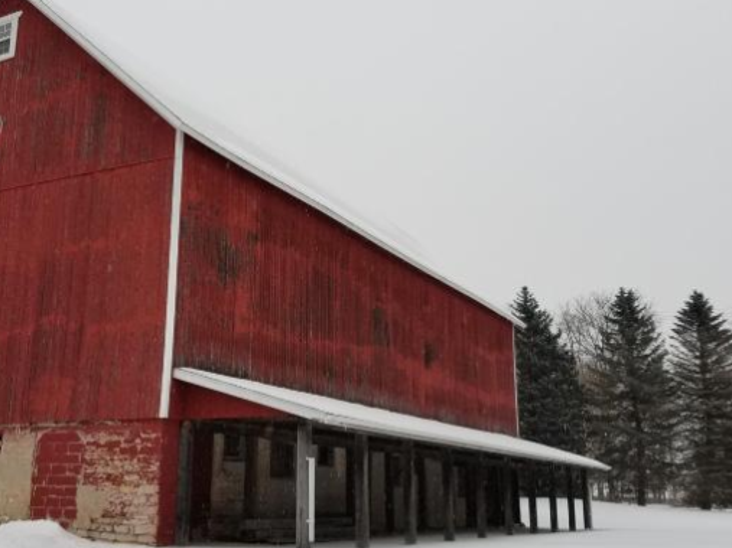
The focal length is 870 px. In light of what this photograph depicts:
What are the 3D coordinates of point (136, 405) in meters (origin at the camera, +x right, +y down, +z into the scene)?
(-3.79, 2.18, 14.13)

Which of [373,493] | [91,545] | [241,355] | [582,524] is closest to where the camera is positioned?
[91,545]

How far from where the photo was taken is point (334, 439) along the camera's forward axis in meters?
16.1

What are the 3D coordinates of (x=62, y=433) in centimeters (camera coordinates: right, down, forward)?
(-530, 279, 1485)

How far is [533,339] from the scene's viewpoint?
46.5 m

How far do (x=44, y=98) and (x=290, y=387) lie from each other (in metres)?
7.62

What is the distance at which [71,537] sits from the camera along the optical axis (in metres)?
13.9

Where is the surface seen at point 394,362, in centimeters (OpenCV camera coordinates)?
(70, 218, 2153)

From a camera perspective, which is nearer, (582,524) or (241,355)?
(241,355)

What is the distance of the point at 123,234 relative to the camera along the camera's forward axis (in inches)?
603

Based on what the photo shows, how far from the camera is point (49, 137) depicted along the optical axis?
661 inches

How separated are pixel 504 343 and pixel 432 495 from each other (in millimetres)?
6899

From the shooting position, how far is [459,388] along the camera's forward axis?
25501 millimetres

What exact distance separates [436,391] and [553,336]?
82.0ft

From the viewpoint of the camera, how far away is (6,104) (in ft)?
57.8

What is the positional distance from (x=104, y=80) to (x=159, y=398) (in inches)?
254

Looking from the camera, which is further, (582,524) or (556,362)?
(556,362)

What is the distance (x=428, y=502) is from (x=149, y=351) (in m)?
12.4

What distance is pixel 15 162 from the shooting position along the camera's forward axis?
17.1 m

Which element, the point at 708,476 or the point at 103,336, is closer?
the point at 103,336

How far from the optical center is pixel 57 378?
598 inches

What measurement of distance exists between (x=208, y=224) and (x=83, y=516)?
546 cm

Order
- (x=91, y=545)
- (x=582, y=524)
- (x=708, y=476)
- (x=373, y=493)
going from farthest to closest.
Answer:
(x=708, y=476) → (x=582, y=524) → (x=373, y=493) → (x=91, y=545)
